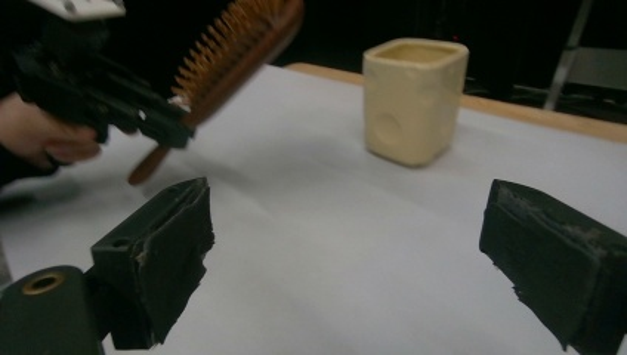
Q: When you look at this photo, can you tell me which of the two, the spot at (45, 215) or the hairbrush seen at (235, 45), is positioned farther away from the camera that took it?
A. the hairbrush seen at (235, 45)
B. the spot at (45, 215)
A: B
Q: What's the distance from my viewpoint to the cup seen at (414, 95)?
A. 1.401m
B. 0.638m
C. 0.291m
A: C
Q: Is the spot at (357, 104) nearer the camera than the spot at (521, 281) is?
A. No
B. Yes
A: A
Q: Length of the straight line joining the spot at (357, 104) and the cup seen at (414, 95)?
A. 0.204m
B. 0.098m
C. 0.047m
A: A
